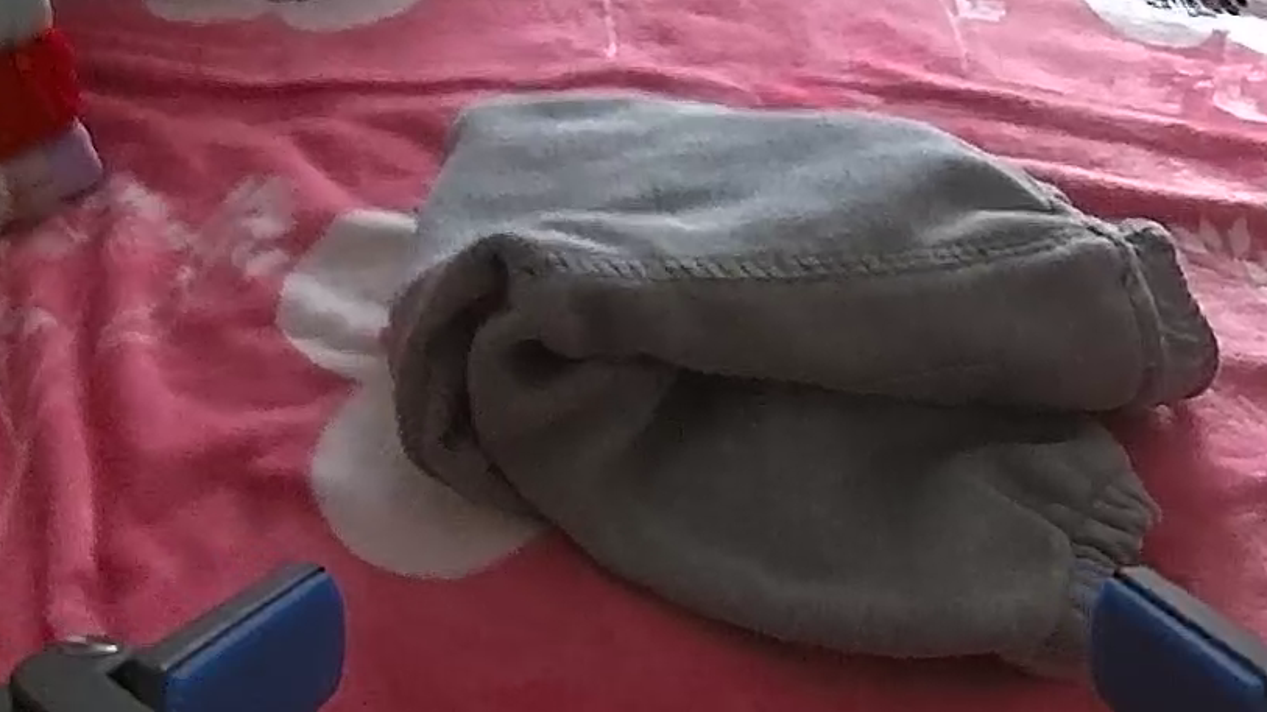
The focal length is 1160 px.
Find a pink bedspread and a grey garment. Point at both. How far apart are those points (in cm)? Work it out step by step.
Pink bedspread: at (95, 419), depth: about 37.3 cm
Grey garment: at (806, 370), depth: about 35.2 cm
Gap in the image plane: about 25.2 cm
Depth gap = 37.3 - 35.2 = 2.1 cm
Distance = sqrt(gap in the image plane^2 + depth gap^2) = sqrt(25.2^2 + 2.1^2) = 25.3 cm
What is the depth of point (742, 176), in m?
0.398
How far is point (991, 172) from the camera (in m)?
0.400
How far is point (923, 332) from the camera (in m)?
0.354
